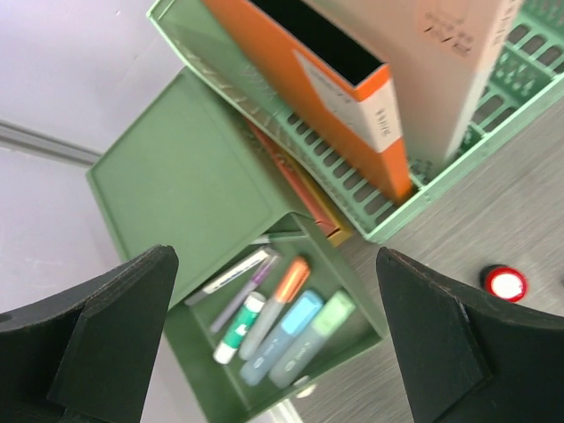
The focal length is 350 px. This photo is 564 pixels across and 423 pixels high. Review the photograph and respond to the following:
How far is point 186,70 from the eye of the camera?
359 mm

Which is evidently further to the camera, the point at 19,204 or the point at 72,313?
the point at 19,204

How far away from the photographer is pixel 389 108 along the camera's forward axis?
8.22 inches

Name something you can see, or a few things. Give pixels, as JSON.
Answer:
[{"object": "open green pen box", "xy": [354, 349]}]

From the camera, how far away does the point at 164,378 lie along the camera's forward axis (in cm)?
44.9

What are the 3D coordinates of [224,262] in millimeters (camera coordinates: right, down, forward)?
(-51, 45, 311)

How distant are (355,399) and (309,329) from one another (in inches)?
7.72

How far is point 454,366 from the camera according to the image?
0.275ft

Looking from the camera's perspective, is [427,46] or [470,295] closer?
[470,295]

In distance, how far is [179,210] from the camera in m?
0.344

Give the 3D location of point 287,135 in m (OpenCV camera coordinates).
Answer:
(0.008, -0.109, 0.505)

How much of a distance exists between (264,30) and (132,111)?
0.482m

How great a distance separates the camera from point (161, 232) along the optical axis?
0.350 meters

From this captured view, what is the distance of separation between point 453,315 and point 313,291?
0.261 m

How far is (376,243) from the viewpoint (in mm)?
449

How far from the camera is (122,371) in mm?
100

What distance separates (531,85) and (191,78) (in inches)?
14.38

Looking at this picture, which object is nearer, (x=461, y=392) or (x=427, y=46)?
(x=461, y=392)
